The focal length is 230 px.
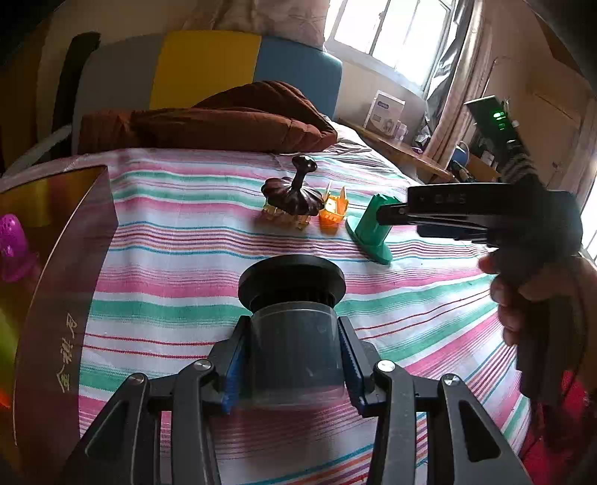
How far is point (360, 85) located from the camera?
99.6 cm

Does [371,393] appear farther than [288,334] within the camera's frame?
No

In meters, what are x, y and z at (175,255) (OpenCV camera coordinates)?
(-0.086, -0.003, 0.152)

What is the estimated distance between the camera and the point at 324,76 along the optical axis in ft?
2.36

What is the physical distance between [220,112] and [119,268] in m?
0.30

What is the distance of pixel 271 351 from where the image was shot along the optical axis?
0.09 metres

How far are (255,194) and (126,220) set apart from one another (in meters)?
0.14

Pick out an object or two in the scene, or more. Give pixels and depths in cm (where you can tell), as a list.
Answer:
- wide black flange [291, 280]: 9.9 cm
- dark see-through cylinder [294, 335]
- striped bedsheet [179, 261]: 14.9 cm

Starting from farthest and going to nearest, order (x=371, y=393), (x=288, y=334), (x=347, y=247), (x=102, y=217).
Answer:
(x=347, y=247), (x=102, y=217), (x=288, y=334), (x=371, y=393)

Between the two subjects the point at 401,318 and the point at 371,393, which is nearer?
the point at 371,393

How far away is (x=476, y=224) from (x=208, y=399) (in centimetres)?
16.6

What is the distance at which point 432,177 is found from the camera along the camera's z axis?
1024 millimetres

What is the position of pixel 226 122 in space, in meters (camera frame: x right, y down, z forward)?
(-0.105, -0.214, 0.300)

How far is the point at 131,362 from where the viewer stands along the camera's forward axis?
8.9 centimetres

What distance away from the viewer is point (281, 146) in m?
0.35

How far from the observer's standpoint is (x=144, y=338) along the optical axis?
10.2 cm

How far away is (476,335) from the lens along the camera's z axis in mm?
176

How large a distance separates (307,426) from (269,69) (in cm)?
97.2
